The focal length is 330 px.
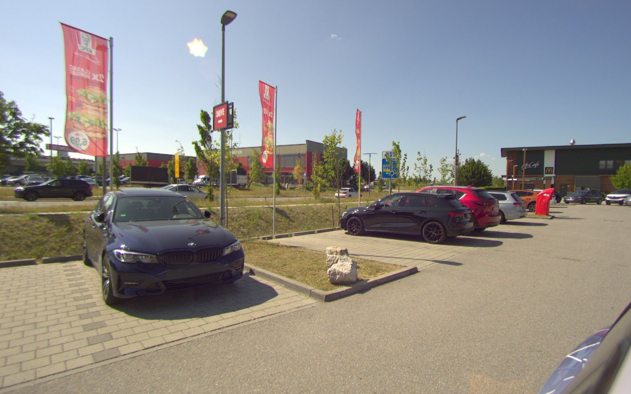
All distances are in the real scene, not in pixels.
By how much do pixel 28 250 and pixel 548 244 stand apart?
643 inches

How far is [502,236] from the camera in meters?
10.8

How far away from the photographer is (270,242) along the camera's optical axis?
29.3 ft

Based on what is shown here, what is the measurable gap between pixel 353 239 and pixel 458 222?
295 centimetres

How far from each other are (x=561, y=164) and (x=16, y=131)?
7703 centimetres

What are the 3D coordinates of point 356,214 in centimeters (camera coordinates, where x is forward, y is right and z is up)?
(1139, 142, -59)

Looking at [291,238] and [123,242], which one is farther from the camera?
[291,238]

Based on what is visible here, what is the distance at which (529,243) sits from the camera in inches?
368

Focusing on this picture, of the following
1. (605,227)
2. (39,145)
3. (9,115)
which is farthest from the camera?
(605,227)

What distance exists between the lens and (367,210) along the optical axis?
10.8 m

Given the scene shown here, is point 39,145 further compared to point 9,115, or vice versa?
point 39,145

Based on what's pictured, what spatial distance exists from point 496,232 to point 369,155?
44809mm

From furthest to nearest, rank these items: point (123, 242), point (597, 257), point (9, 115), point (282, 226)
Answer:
point (282, 226) → point (9, 115) → point (597, 257) → point (123, 242)

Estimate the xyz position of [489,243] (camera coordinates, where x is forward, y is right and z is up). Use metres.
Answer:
(9.17, 4.76, -1.22)

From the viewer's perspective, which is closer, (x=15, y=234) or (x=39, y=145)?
(x=39, y=145)

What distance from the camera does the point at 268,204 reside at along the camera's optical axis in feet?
81.3

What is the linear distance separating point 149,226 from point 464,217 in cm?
795

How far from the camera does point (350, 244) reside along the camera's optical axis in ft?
30.0

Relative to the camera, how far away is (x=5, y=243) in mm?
11043

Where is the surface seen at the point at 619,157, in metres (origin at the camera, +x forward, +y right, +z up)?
(59.02, 53.56, 6.66)

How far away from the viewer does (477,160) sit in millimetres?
56714

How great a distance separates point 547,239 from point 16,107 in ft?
51.1

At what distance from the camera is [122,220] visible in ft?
19.5
